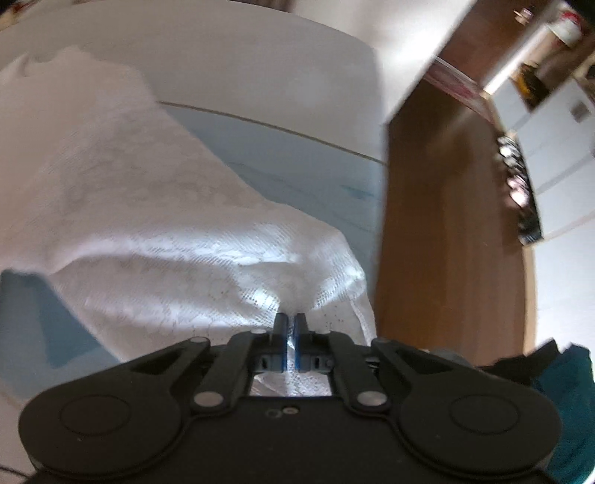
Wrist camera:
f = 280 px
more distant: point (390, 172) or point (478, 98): Point (478, 98).
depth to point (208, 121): 20.2 cm.
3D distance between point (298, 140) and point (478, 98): 267.0 cm.
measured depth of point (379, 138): 24.5 cm.
